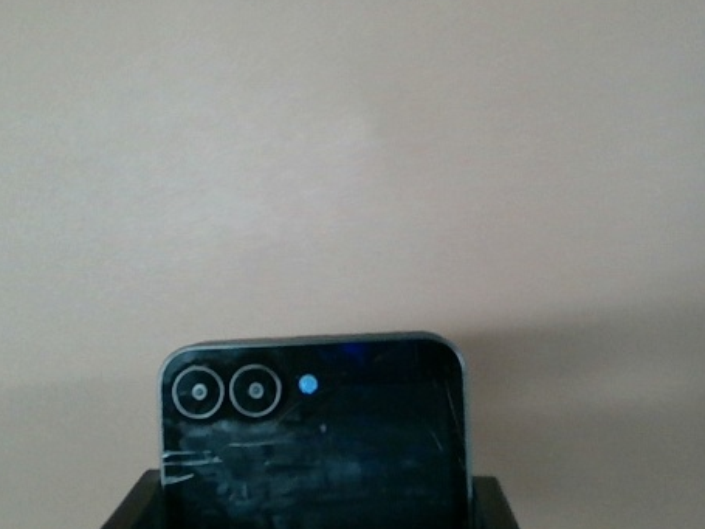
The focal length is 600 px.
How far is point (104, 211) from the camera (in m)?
0.323
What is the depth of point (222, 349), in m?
0.147
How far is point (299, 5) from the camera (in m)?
0.316
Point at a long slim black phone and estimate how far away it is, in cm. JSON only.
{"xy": [316, 467], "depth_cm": 14.5}
